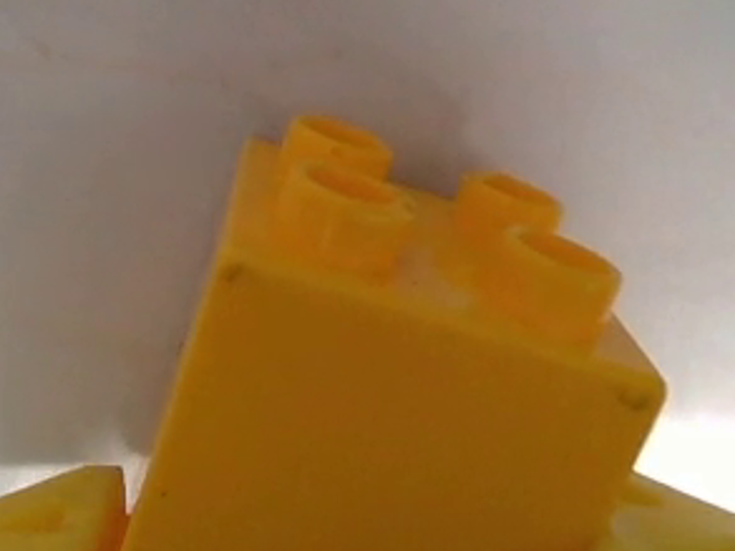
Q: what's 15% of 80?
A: 12
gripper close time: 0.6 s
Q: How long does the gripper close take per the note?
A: 0.6 s
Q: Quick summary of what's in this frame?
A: A close-up of a yellow toy building brick with four hollow studs, between yellow gripper fingertips and in front of a plain pale surface.
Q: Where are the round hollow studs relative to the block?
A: They're on top of the block.
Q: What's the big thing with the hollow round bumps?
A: A toy building brick
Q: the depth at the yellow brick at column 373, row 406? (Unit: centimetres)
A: Its depth is about 7.1 cm.
